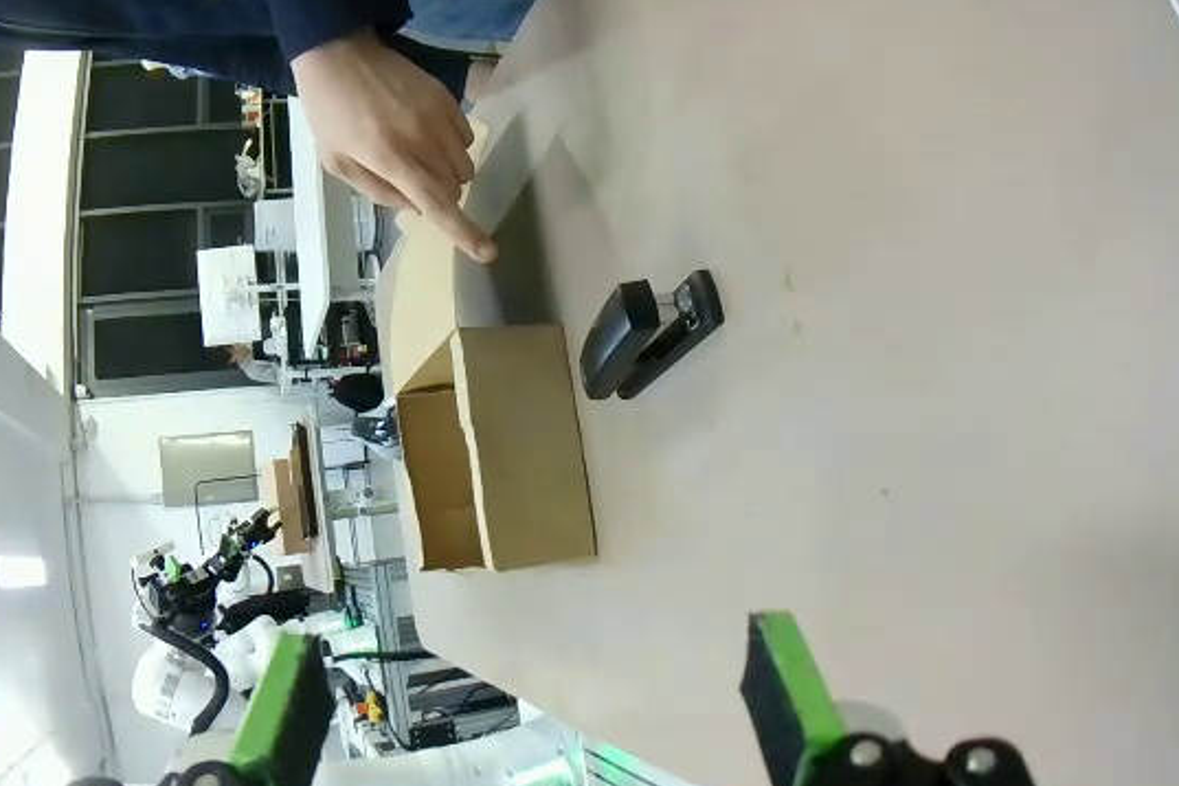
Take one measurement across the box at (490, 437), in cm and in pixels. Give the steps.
True size ≈ 17.6 cm
Endpoints: (474, 328), (509, 567)
Size in pixels = √((509 - 474)² + (567 - 328)²) = 242 px
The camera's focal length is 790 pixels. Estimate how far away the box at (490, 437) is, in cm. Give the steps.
Distance from the camera = focal length · true size / size in pixels = 790 · 17.6 / 242 = 57.5 cm
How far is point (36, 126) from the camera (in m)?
5.789
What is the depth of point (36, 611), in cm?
429.7
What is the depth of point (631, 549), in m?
0.533
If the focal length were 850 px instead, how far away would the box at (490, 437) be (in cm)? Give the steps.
Distance from the camera = focal length · true size / size in pixels = 850 · 17.6 / 242 = 61.8 cm
